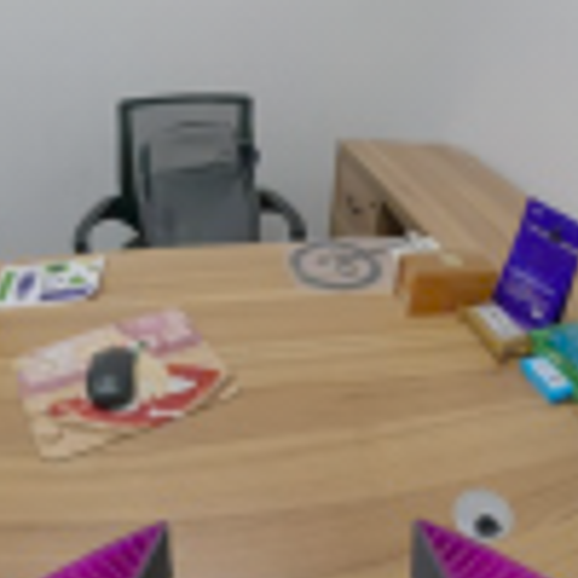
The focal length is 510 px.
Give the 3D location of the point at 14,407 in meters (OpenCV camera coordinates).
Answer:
(-0.341, 0.139, 0.548)

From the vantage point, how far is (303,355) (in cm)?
67.7

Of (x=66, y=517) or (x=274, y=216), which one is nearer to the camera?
(x=66, y=517)

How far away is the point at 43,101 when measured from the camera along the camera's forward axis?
66.48 inches

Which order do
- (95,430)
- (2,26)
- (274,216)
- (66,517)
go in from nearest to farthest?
(66,517), (95,430), (2,26), (274,216)

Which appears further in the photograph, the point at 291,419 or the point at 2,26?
the point at 2,26

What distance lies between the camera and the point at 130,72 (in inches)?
67.66

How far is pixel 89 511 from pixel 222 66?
1715 millimetres

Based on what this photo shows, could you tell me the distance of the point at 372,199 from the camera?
1.380 m

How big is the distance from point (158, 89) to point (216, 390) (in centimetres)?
152.5

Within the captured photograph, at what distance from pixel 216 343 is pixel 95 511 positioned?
0.298 metres

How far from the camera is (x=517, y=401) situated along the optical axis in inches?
24.35

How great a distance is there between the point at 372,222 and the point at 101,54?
1196mm

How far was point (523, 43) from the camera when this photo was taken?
4.273 ft

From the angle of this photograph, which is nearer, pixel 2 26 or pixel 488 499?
pixel 488 499

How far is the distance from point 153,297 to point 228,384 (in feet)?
0.772

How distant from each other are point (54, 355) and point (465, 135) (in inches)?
62.81

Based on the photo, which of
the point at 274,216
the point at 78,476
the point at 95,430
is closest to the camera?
the point at 78,476

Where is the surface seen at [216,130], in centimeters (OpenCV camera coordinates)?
(-21.3, -47.6, 144.6)

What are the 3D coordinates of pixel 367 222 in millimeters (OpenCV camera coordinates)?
(222, -193, 1434)

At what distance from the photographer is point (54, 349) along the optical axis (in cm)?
64.8

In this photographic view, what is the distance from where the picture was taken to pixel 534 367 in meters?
0.654

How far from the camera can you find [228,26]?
1.704 metres
